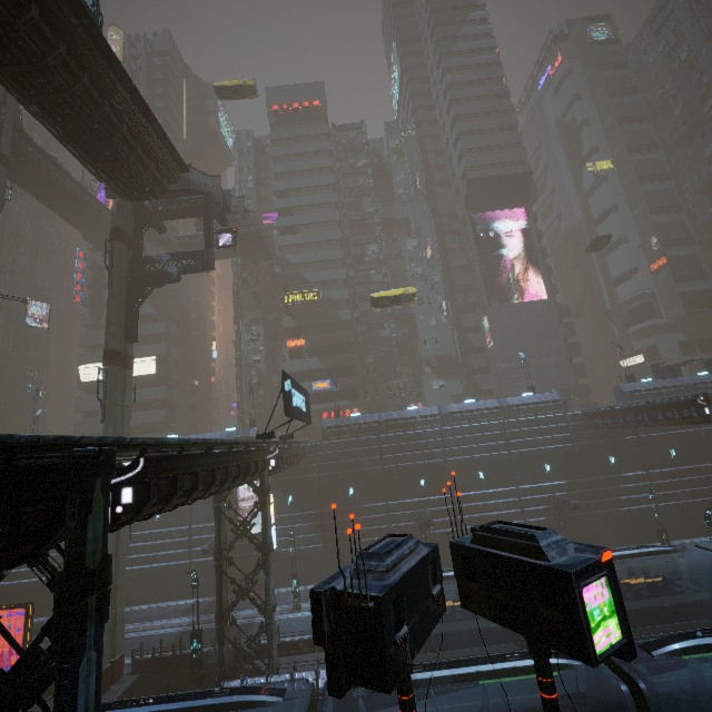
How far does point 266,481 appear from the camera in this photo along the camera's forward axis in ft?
68.9

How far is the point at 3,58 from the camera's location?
14.2 metres

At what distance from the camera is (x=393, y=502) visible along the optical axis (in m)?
32.4

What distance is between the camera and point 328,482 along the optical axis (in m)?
33.0

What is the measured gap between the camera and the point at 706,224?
63719 millimetres

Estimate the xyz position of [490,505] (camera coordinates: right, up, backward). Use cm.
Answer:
(1210, -1350, -3212)

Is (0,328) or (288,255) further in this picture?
(0,328)

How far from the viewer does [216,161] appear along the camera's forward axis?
67625 millimetres

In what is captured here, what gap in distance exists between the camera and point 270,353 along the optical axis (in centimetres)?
4900

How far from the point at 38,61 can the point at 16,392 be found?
6114 cm

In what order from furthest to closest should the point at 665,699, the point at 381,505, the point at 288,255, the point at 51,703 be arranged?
1. the point at 288,255
2. the point at 381,505
3. the point at 51,703
4. the point at 665,699

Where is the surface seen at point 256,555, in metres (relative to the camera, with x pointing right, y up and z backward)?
(-8.85, -17.75, -31.64)

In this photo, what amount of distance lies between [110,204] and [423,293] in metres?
49.0

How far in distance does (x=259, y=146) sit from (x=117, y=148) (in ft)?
146

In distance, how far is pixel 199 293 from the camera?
61.7m

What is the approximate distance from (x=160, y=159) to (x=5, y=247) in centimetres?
5558

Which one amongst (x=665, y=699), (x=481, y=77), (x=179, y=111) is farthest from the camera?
(x=179, y=111)

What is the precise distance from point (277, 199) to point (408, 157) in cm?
2196

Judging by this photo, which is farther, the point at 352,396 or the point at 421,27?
the point at 421,27

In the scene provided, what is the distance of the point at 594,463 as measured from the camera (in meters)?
33.0

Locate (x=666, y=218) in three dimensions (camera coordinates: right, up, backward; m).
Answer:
(50.09, 22.13, -57.34)

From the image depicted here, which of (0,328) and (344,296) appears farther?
(0,328)

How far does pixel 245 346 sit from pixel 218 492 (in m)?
35.7
